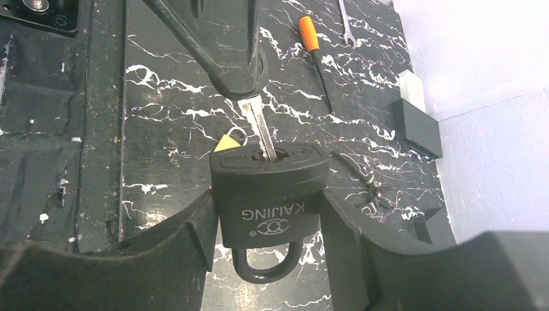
<question>Tell me which of the surface at (161, 48) and the surface at (39, 275) sits nearer to the lens. Answer in a sentence.</question>
<answer>The nearer to the camera, of the surface at (161, 48) and the surface at (39, 275), is the surface at (39, 275).</answer>
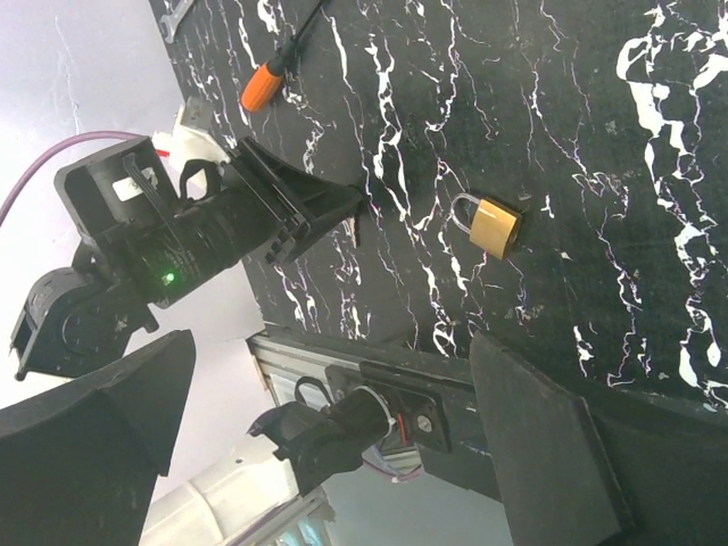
<question>Tell me which of the surface at (697, 27) and the surface at (436, 340) sits nearer to the lens. Answer in a sentence.</question>
<answer>The nearer to the camera, of the surface at (697, 27) and the surface at (436, 340), is the surface at (697, 27).</answer>
